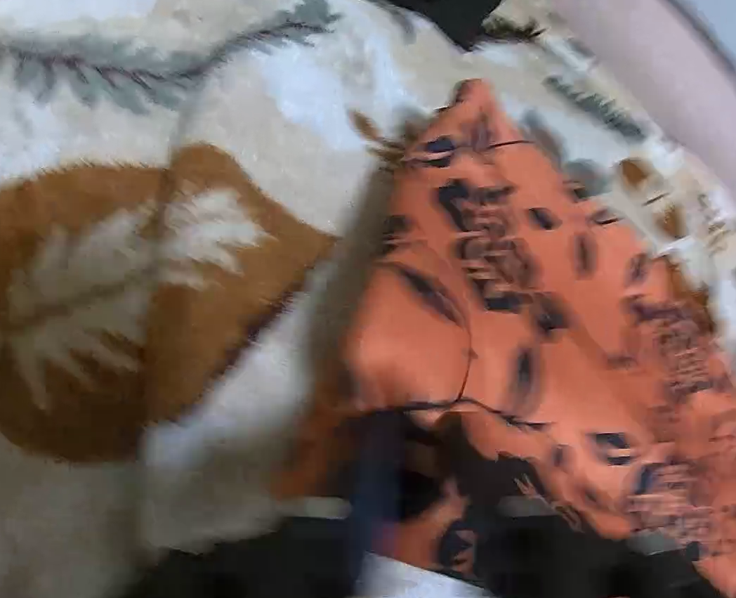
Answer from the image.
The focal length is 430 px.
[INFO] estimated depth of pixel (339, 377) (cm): 12
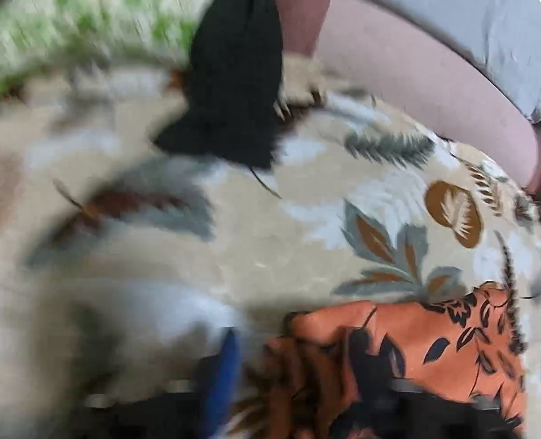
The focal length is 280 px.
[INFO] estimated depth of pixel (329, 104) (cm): 34
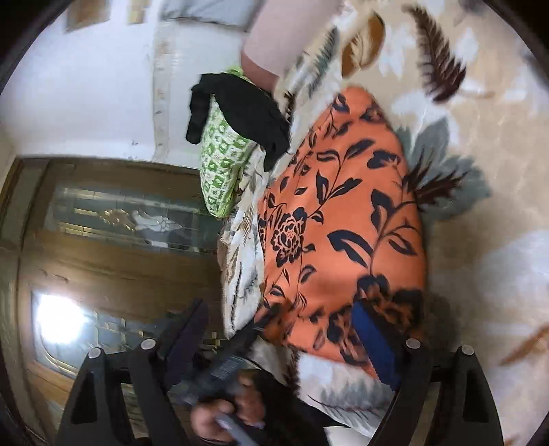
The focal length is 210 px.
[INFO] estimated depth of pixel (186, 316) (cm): 9
